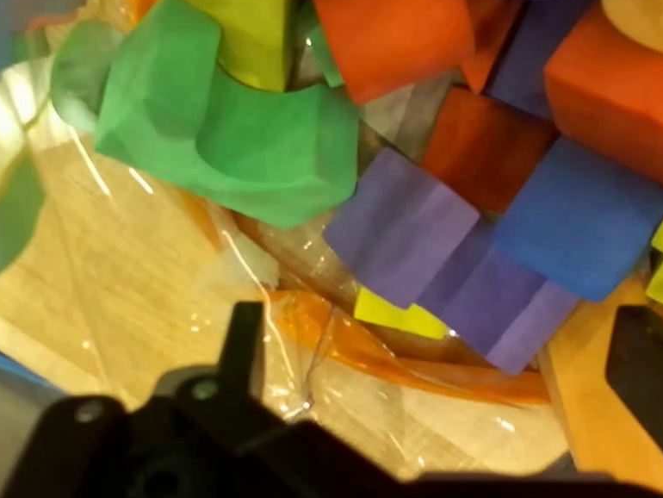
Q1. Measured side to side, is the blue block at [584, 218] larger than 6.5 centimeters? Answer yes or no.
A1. no

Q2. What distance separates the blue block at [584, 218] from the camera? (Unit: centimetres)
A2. 17.8 centimeters

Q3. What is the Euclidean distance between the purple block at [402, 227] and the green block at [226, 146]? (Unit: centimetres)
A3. 6.1 centimeters

